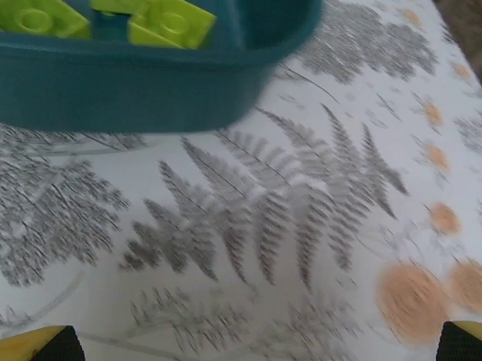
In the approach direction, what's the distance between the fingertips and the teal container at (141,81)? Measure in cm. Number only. 6.7
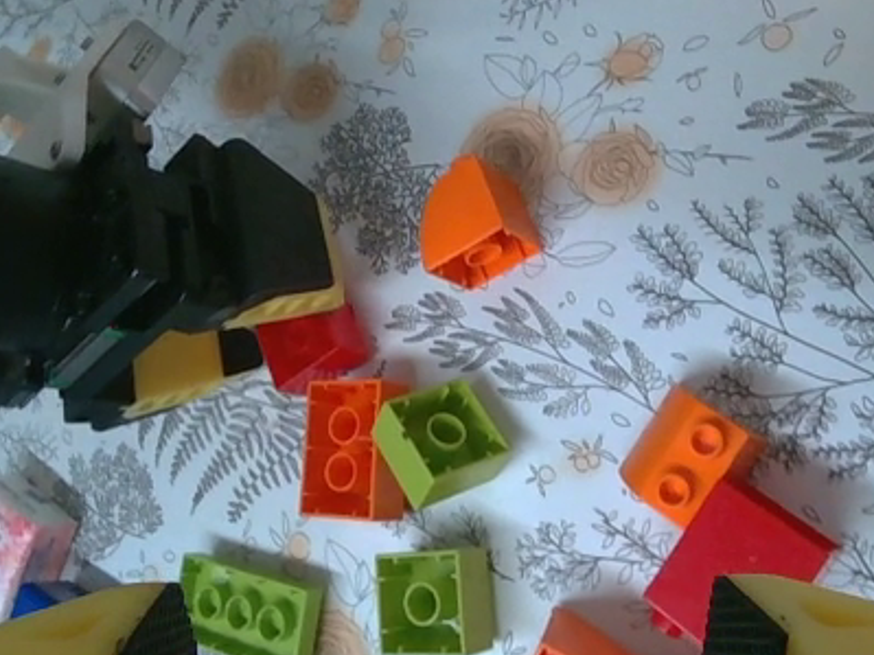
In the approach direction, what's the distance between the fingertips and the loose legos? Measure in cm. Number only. 16.0
